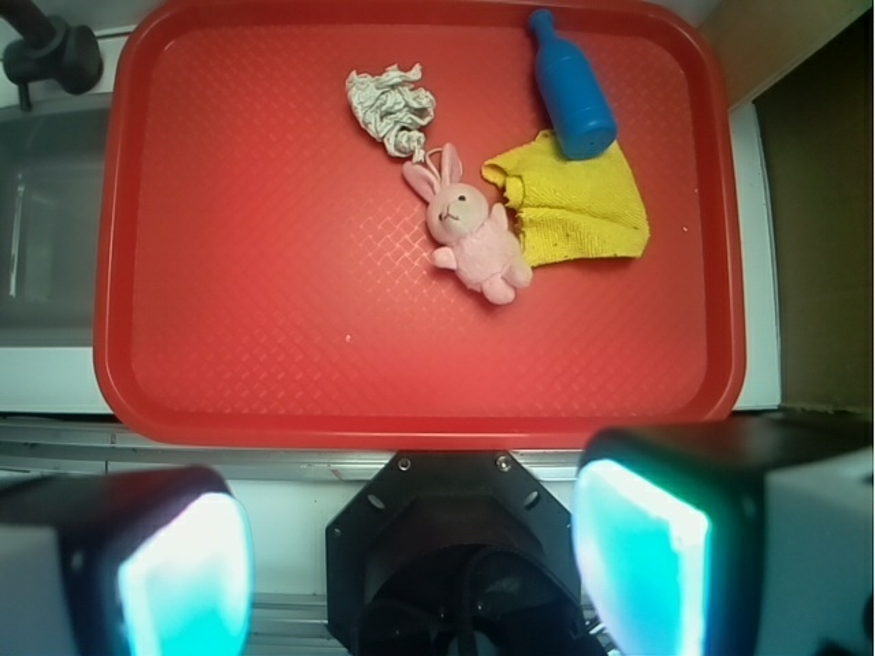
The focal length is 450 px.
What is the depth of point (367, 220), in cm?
28.7
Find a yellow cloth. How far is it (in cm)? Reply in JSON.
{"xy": [576, 212], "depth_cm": 27.0}
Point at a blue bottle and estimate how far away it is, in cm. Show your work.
Location: (573, 90)
Opposite edges: (540, 92), (593, 73)
Span in the image = sqrt((593 - 540)^2 + (92 - 73)^2) = 56 px
Real span ≈ 3.3 cm
Distance from the camera = focal length * real span / span in the image = 450 * 3.3 / 56 = 26.5 cm
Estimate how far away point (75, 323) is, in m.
0.28
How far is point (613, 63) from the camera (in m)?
0.30
